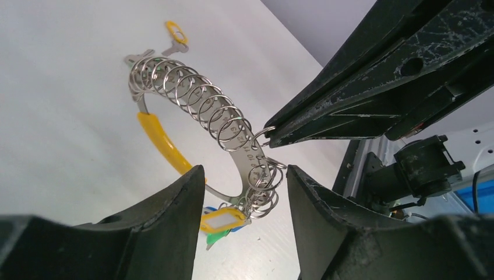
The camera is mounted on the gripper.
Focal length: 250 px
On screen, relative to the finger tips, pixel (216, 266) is lower.
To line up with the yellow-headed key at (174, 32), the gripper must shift left.
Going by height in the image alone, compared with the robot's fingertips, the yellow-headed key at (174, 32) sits higher.
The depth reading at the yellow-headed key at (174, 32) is 40.1 centimetres.
